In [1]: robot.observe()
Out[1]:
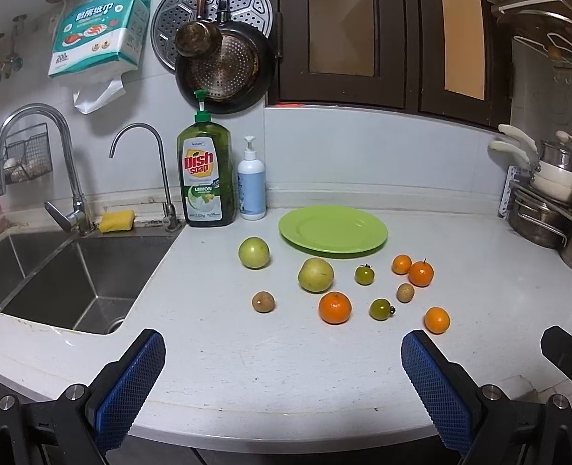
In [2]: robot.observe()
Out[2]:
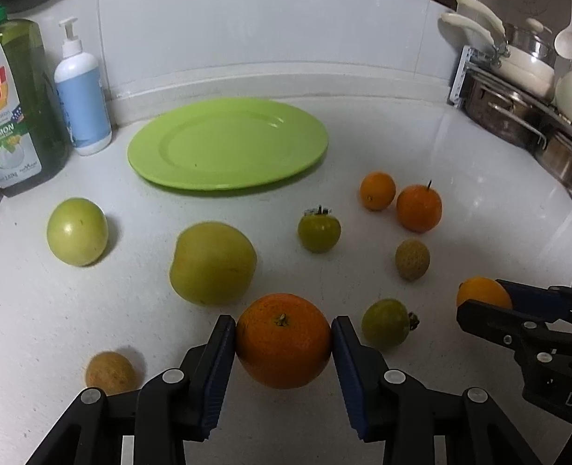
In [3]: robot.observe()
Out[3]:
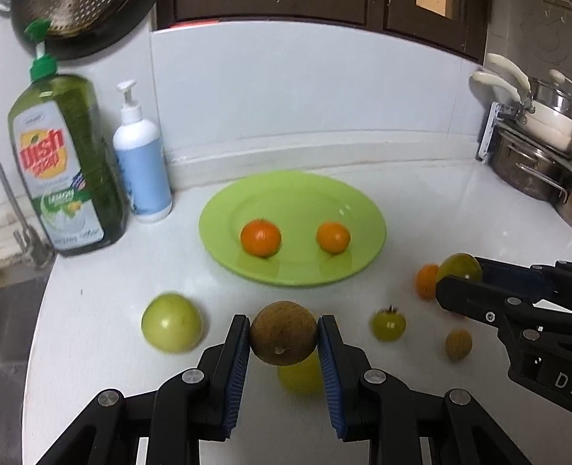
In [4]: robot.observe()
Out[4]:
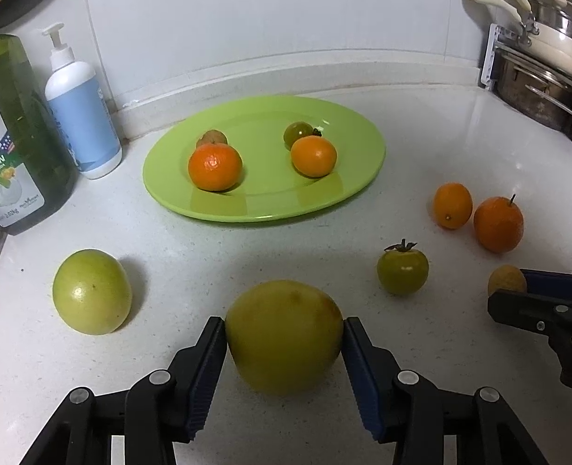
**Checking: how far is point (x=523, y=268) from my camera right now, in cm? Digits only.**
16

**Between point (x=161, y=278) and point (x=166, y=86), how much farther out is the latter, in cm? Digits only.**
15

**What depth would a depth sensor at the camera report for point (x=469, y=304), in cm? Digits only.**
15

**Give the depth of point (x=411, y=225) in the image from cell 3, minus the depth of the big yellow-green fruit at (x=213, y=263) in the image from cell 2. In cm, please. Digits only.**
22

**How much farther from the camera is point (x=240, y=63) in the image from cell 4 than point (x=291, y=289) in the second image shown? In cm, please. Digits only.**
16

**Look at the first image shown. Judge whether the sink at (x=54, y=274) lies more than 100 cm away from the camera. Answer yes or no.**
No.

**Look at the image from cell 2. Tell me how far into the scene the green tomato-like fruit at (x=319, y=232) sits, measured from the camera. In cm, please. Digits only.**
19

